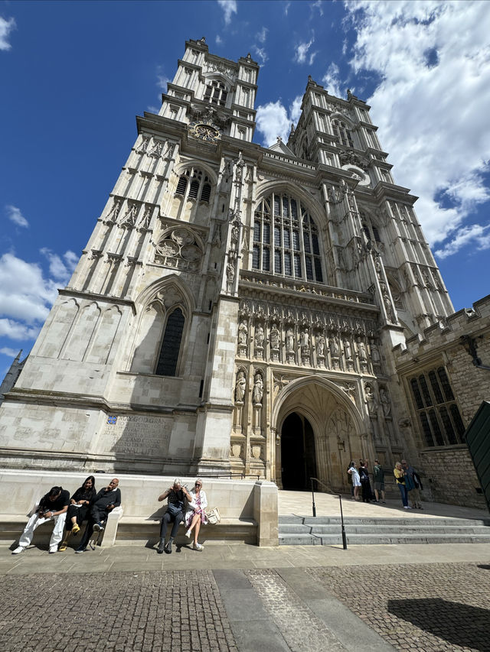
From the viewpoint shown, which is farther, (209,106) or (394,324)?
(209,106)

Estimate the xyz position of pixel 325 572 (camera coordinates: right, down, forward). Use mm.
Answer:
(1235, 3780, 4238)

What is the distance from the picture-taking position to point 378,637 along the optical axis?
261cm

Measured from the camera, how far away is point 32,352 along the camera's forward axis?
11.4m

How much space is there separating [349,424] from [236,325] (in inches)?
288

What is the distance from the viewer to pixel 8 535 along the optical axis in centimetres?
497

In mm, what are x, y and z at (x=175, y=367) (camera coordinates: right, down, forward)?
(-3524, 2103, 14102)

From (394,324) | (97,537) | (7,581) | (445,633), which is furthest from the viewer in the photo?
(394,324)

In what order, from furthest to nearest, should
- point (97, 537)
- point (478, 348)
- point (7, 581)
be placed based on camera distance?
point (478, 348) > point (97, 537) > point (7, 581)

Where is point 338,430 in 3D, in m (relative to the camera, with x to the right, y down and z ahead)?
(4.65, 5.25, 13.88)

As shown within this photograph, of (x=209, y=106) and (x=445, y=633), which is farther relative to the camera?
(x=209, y=106)

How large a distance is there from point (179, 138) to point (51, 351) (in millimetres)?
18929

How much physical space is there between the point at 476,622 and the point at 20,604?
15.9 feet

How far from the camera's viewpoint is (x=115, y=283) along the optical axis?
14.0 meters

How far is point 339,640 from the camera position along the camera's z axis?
2543mm

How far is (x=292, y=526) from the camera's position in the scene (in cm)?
632

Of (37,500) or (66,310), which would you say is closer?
(37,500)

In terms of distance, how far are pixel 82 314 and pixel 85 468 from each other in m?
6.50

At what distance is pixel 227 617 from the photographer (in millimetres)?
2850

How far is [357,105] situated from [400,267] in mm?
29363

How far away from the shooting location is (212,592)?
134 inches

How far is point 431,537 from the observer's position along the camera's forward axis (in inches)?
265

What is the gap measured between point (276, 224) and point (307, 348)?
12.4 metres
